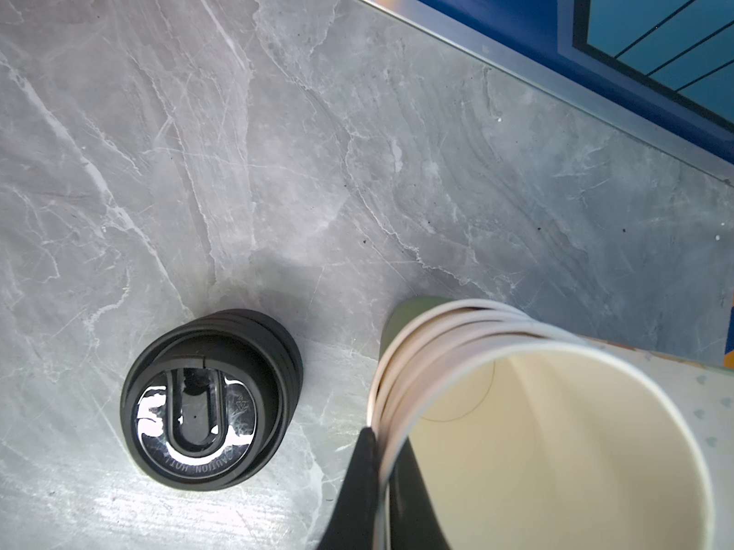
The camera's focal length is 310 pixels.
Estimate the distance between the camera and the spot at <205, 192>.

21.8 cm

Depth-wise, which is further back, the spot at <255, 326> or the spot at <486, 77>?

The spot at <486, 77>

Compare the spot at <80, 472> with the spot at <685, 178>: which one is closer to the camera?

The spot at <80, 472>

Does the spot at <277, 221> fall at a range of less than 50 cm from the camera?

Yes

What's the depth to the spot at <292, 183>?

22.8 cm

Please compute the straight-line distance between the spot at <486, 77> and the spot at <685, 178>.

23.0 cm

